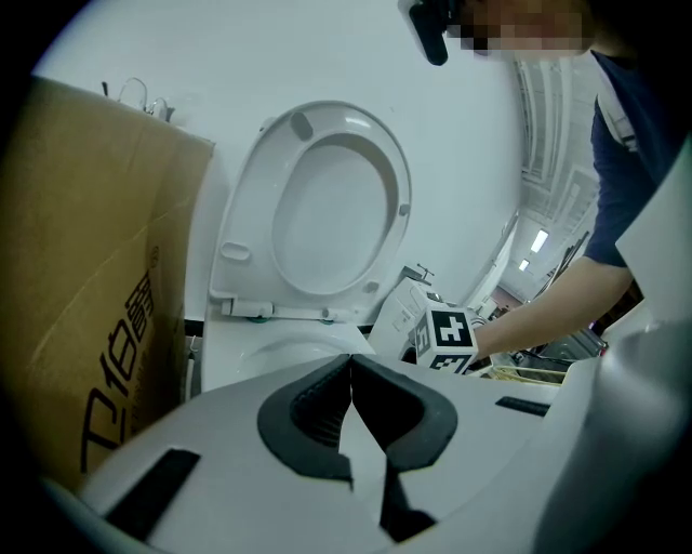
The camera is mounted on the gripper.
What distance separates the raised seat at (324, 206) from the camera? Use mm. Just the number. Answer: 265
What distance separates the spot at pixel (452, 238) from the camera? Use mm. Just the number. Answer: 1054
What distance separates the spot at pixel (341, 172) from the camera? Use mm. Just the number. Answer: 250
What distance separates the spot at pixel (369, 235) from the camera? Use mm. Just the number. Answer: 341
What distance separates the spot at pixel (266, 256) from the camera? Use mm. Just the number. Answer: 232
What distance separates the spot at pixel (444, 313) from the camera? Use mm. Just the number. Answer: 201
